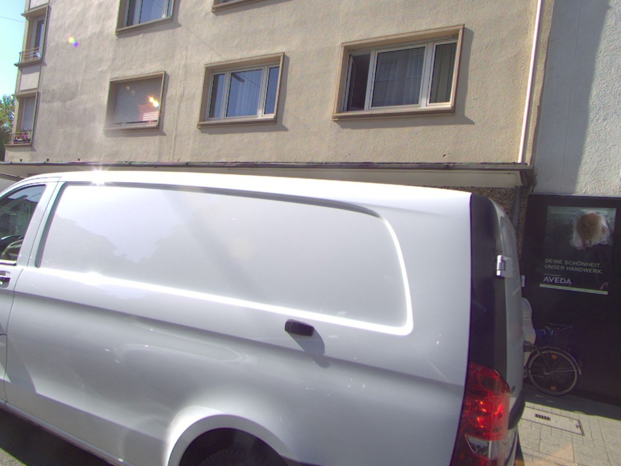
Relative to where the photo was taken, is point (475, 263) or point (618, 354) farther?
point (618, 354)

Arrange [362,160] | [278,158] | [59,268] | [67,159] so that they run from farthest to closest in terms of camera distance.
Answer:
[67,159], [278,158], [362,160], [59,268]

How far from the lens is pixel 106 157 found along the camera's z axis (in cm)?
1217

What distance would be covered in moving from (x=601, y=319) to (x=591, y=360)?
593 mm

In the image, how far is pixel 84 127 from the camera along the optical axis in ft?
42.2

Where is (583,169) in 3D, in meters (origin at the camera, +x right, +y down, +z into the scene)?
(4.04, -0.90, 6.65)

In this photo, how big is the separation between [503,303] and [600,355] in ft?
19.7

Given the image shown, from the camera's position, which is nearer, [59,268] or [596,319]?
[59,268]

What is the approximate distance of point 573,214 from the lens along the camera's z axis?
6.62 metres

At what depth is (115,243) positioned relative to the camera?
2415mm

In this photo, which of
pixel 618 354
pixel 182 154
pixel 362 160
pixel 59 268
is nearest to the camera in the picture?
pixel 59 268

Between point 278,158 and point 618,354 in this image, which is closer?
point 618,354

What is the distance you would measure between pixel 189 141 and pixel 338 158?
4113mm

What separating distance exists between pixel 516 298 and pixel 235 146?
904 cm

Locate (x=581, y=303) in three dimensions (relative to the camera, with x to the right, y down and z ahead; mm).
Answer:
(3847, 967, 6292)

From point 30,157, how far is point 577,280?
51.1 ft

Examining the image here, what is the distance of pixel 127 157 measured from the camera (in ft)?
38.5

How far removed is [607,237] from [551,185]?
1.04 m

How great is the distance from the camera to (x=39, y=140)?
14.0m

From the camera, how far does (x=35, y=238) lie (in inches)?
108

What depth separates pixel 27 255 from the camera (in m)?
2.73

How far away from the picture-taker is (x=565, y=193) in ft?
22.0

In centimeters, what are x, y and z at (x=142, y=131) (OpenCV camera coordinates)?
(-453, -263, 1160)
